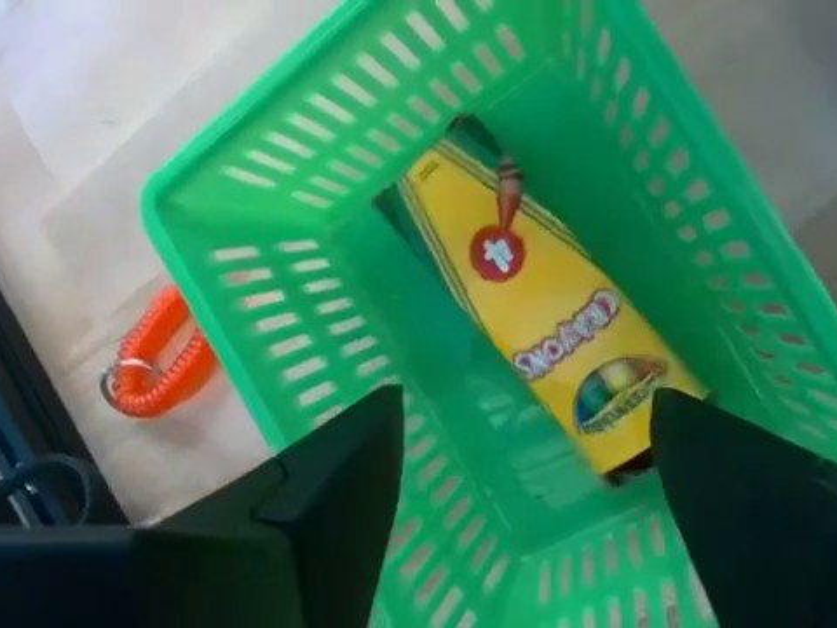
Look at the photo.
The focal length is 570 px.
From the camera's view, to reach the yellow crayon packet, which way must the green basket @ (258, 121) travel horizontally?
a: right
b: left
a
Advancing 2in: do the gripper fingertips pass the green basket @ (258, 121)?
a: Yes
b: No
a
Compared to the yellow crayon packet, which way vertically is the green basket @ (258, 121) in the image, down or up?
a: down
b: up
b
